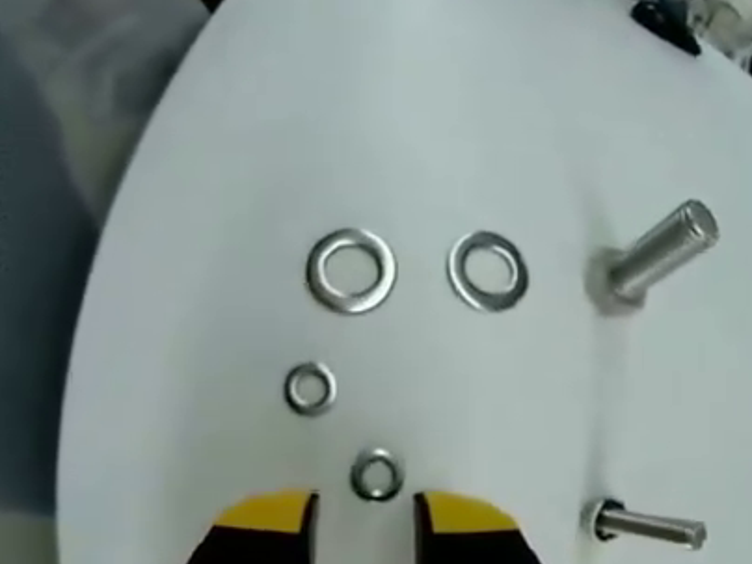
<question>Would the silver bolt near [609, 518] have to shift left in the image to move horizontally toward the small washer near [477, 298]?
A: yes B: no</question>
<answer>A</answer>
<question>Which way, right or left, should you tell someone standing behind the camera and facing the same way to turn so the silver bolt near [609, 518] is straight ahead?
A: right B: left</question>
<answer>A</answer>
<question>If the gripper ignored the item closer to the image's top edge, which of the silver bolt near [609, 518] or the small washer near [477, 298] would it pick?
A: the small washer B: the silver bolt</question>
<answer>B</answer>
